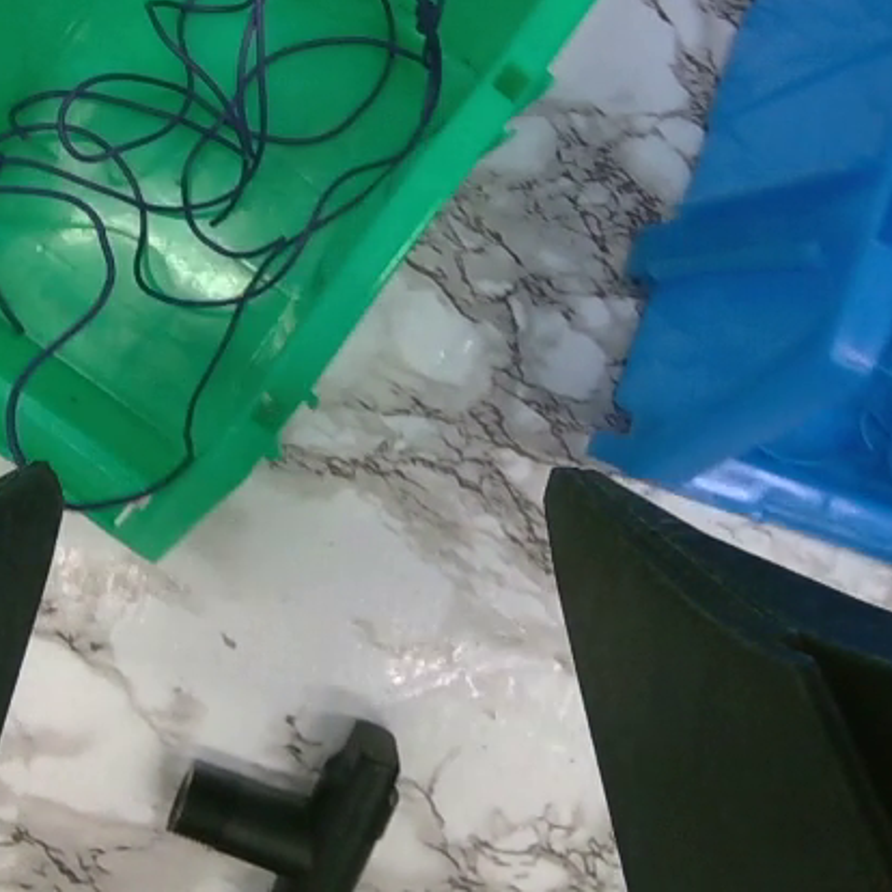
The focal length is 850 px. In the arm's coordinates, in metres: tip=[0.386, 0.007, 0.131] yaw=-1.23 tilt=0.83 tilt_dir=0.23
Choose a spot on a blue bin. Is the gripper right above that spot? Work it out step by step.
Blue bin: pixel (824, 384)
Where the gripper would land: (279, 428)
Offset right in the image ~ 0.103 m
Offset up in the image ~ 0.019 m
Image right, in the arm's axes = (cos(yaw), sin(yaw)) = (cos(-1.23), sin(-1.23)) = (0.334, -0.942)
Image up, in the arm's axes = (-sin(yaw), cos(yaw)) = (0.942, 0.334)
Move = offset right * image right + offset up * image up = 0.103 * (0.334, -0.942) + 0.019 * (0.942, 0.334) = (0.052, -0.091) m
Goal = tip + move = (0.386, 0.007) + (0.052, -0.091) = (0.438, -0.084) m
Length of the move = sqrt(0.052**2 + (-0.091)**2) = 0.105 m
Lined up (within 0.02 m)? 0.105 >= 0.02, so no
